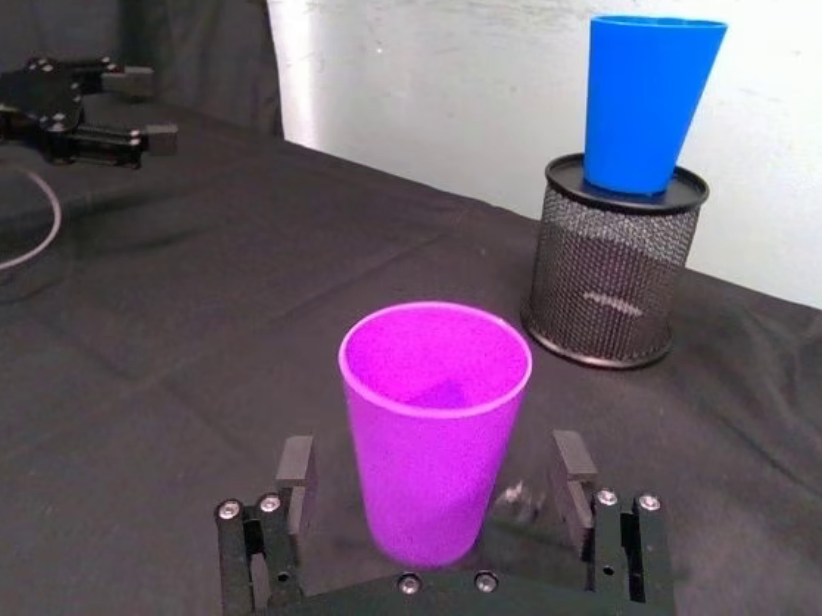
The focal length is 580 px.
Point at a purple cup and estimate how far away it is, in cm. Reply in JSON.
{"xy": [438, 372], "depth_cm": 23.2}
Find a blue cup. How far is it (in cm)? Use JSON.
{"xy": [650, 62], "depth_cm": 26.5}
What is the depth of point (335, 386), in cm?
30.1
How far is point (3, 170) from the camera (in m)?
0.574
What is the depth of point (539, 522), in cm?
23.0
